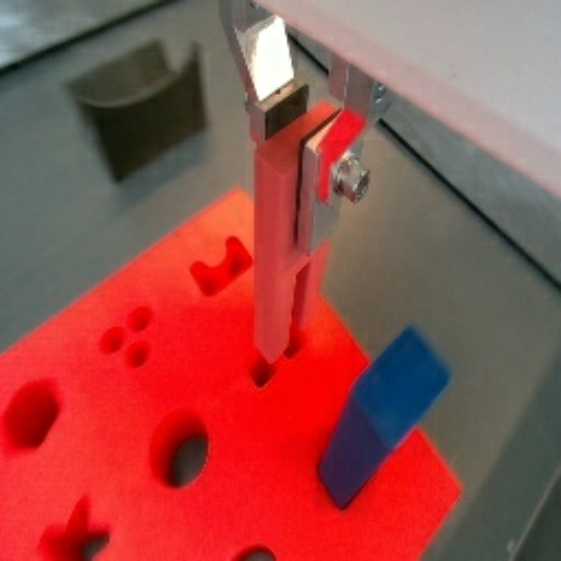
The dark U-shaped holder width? 11.3 centimeters
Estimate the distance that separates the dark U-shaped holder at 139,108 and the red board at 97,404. 22.5 centimeters
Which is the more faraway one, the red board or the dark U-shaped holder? The dark U-shaped holder
